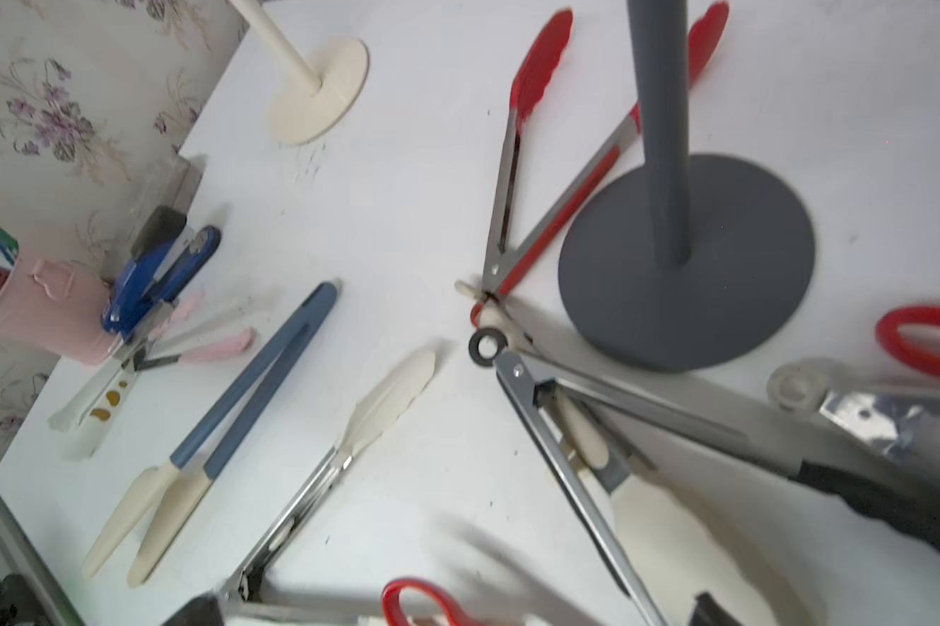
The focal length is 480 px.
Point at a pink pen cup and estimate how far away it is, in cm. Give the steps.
Pixel: (47, 307)
Edge pixels: (41, 348), (70, 263)
Span in the image = √((70 - 41)² + (348 - 263)²) = 90 px
Actual span ≈ 9.1 cm
Depth = focal length · actual span / span in the image = 480 · 9.1 / 90 = 48.5 cm
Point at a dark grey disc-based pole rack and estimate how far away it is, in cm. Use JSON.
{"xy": [688, 245], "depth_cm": 27.5}
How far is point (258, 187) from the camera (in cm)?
53.6
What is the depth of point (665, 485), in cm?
22.2
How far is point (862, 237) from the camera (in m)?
0.254
